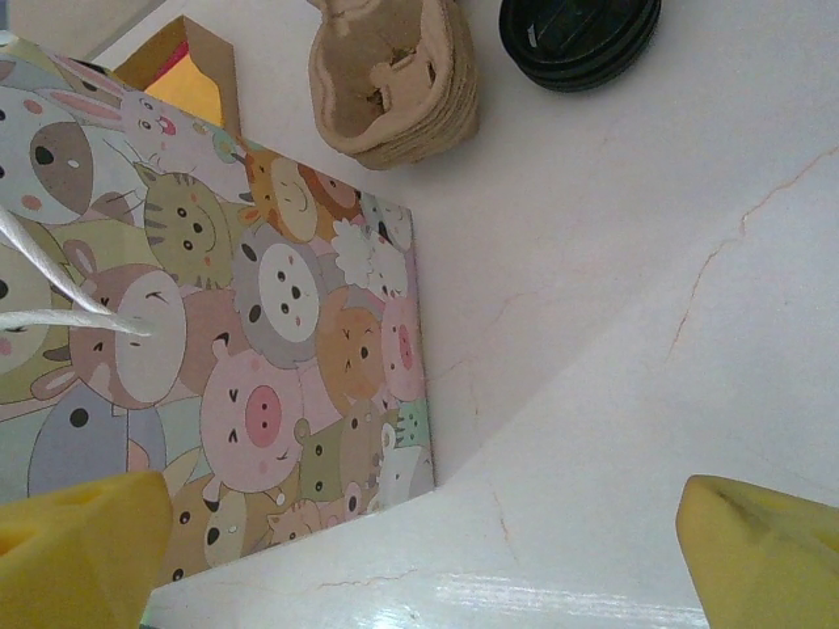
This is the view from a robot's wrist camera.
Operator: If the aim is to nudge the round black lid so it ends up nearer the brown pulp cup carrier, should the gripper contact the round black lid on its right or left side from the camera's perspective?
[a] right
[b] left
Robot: [a]
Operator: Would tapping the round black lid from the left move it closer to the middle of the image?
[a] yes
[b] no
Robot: [b]
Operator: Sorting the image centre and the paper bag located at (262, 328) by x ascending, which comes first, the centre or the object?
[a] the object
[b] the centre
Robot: [a]
